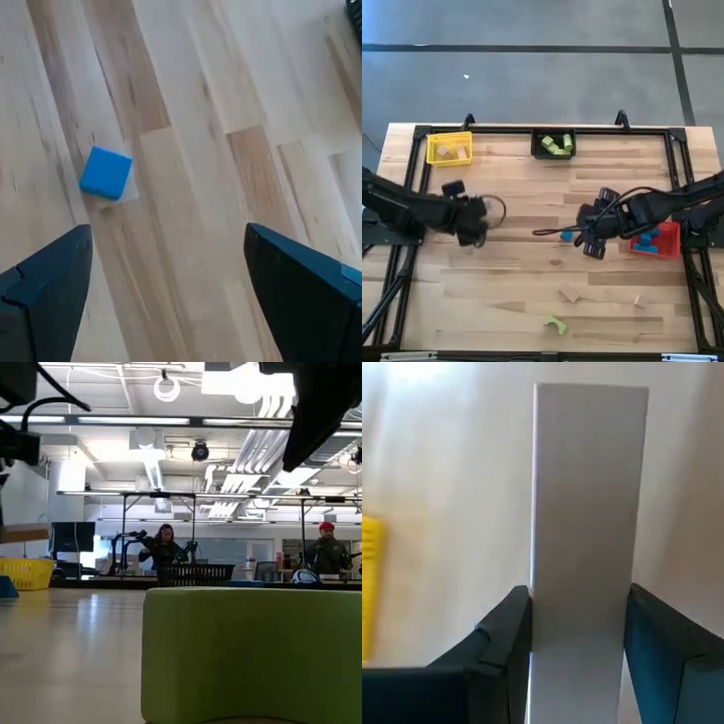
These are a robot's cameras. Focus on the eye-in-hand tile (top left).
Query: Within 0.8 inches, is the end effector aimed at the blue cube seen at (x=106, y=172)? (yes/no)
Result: No.
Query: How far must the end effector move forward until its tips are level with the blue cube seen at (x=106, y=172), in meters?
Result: 0.125
